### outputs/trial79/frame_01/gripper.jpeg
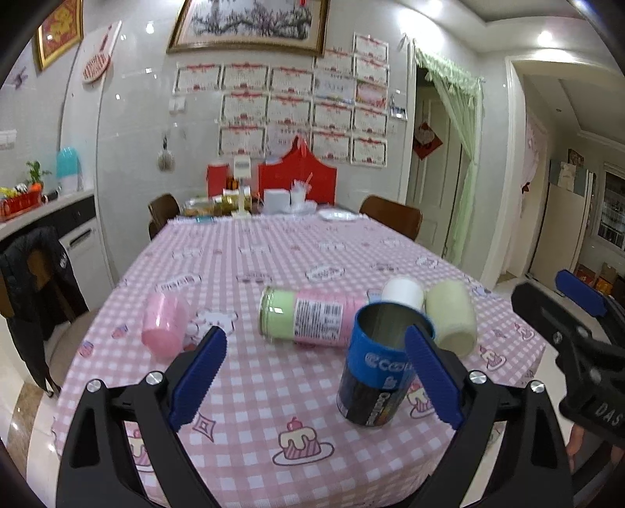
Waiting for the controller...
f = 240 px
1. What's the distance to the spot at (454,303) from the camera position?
Around 29.2 centimeters.
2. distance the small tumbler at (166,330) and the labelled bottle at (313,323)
Roughly 17.5 centimeters.
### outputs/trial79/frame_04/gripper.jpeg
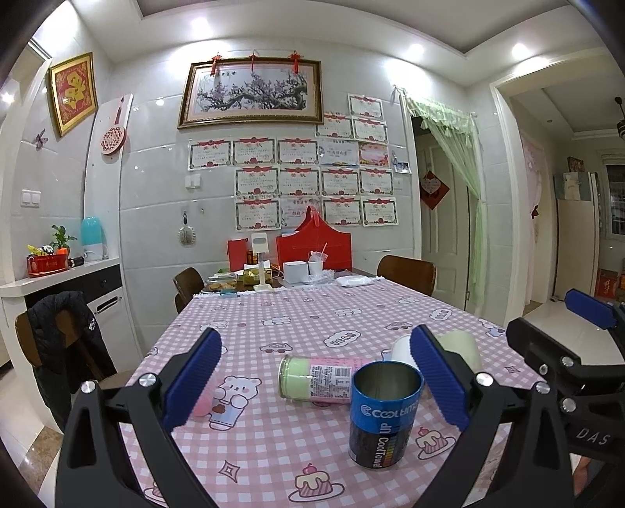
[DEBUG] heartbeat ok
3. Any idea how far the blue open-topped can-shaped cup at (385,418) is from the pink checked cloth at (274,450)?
Close to 15.1 centimeters.
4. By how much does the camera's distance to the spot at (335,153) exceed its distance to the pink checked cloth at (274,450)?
128.4 centimeters.
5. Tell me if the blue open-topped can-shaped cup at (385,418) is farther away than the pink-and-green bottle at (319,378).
No.
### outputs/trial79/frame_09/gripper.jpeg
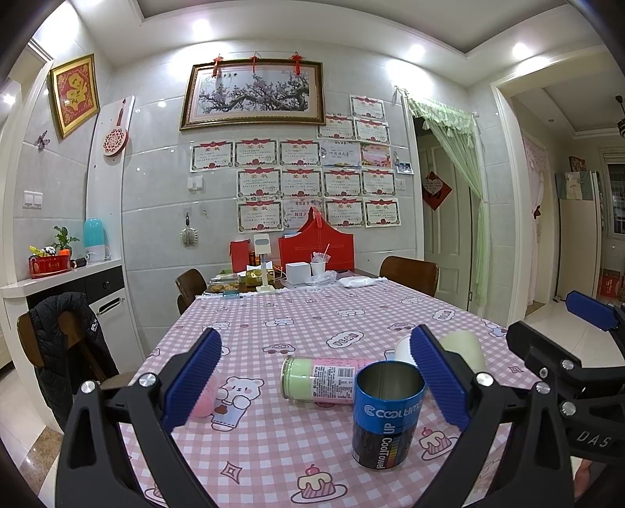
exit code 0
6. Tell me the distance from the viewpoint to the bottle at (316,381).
It's roughly 29.3 centimeters from the lens.
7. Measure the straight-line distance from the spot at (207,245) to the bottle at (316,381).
Approximately 130.1 centimeters.
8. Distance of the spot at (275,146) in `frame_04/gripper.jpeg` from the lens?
Around 140.5 centimeters.
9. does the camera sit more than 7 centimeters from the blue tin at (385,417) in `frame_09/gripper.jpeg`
Yes.
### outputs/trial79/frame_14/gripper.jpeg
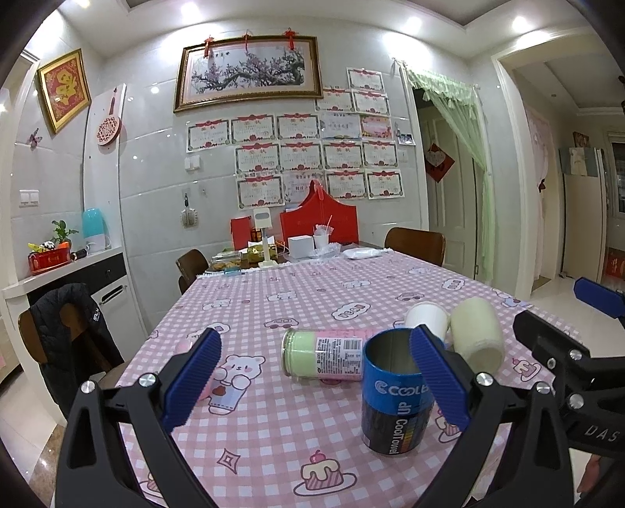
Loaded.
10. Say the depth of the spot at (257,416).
23.6 centimeters, roughly.
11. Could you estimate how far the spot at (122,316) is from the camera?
I'd estimate 110.4 centimeters.
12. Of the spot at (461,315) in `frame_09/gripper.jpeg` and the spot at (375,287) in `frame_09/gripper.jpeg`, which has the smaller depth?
The spot at (461,315) in `frame_09/gripper.jpeg` is closer to the camera.
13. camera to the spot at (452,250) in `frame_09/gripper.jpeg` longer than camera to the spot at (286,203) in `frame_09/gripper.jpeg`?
Yes.
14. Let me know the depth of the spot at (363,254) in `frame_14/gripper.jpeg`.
Close to 96.9 centimeters.
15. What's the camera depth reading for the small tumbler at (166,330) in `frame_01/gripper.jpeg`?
It's 23.1 centimeters away.
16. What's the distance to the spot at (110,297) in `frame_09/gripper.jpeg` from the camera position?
Somewhere near 104.7 centimeters.
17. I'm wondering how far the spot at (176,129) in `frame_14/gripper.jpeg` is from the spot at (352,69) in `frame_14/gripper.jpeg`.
I get 128.0 centimeters.
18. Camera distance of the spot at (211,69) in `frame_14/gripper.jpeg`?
I'd say 111.0 centimeters.
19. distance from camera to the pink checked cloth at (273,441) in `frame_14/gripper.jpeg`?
The depth is 19.8 centimeters.
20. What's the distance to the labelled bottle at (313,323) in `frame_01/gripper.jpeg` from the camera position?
The labelled bottle at (313,323) in `frame_01/gripper.jpeg` sits about 27.8 centimeters away.
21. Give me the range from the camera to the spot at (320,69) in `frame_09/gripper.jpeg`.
That's 136.5 centimeters.
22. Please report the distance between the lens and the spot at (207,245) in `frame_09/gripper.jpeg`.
About 138.6 centimeters from the camera.
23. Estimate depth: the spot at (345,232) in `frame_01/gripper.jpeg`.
Somewhere near 80.4 centimeters.
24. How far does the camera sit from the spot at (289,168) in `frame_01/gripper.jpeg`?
Estimated at 117.5 centimeters.
